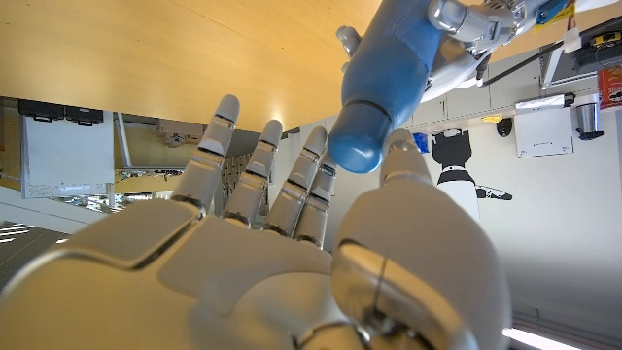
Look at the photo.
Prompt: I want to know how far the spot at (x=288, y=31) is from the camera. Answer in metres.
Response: approximately 0.603 m

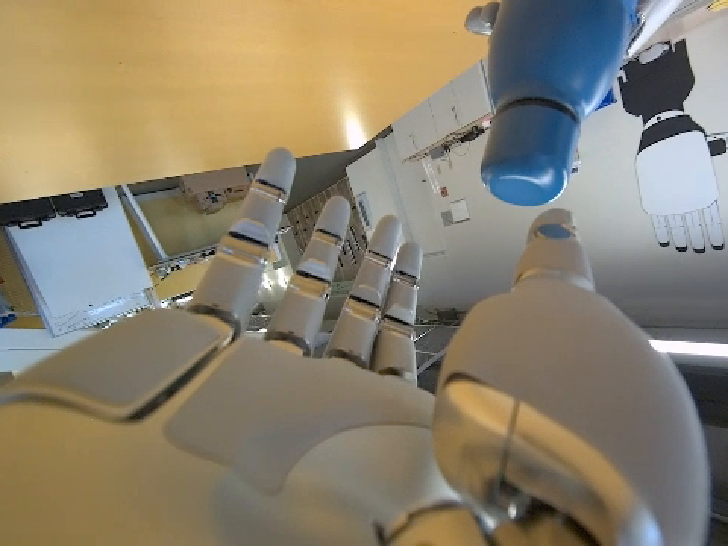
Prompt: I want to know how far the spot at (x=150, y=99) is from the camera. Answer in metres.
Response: approximately 0.821 m

